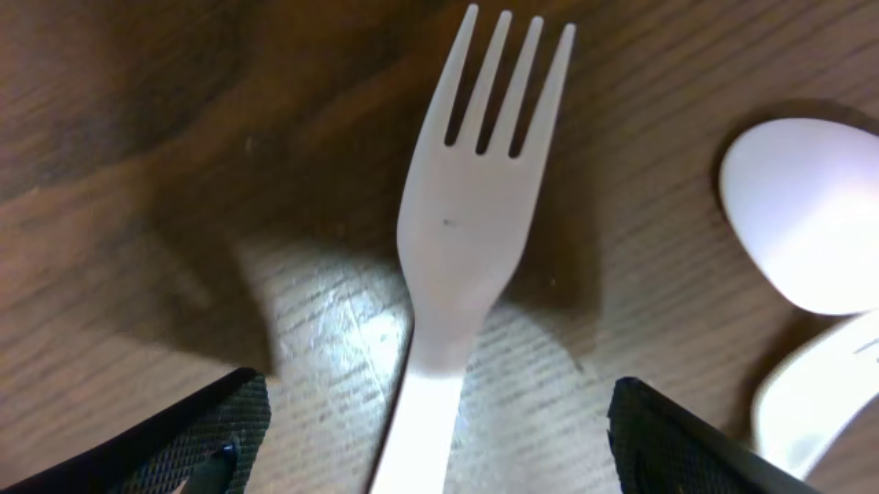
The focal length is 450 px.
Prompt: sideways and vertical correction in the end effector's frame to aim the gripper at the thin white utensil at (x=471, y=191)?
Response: 0.7 cm right, 4.3 cm up

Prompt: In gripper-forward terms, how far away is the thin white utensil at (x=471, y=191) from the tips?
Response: 1.6 cm

